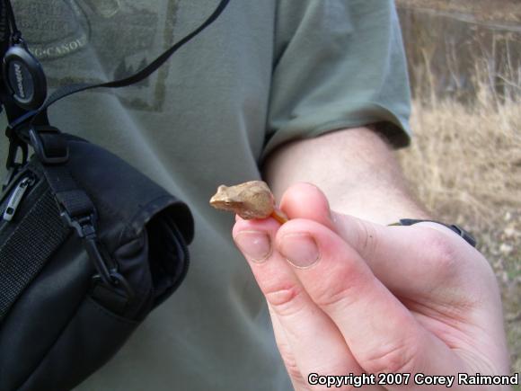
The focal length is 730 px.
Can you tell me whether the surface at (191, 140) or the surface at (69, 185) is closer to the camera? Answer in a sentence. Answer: Between the surface at (191, 140) and the surface at (69, 185), the one more in the foreground is the surface at (69, 185).
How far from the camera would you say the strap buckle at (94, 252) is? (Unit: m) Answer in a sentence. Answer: The estimated depth of the strap buckle at (94, 252) from the camera is 0.473 m.
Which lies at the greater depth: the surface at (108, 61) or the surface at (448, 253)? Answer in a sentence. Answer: Of the surface at (108, 61) and the surface at (448, 253), the one with the larger depth is the surface at (108, 61).
